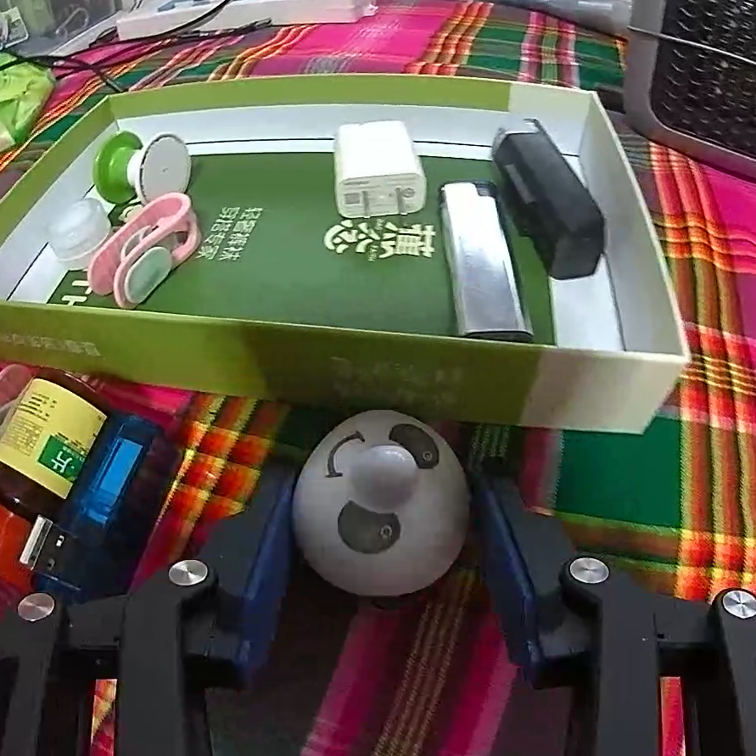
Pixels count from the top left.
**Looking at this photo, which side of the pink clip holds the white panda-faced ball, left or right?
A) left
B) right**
B)

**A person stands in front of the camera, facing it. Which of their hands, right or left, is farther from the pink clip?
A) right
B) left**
B)

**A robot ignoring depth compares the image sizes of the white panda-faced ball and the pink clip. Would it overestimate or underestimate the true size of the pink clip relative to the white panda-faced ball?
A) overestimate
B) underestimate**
B)

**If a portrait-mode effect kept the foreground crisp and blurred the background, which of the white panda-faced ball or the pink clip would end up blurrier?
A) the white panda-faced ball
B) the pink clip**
B)

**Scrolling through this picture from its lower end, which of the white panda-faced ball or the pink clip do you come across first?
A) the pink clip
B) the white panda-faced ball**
B)

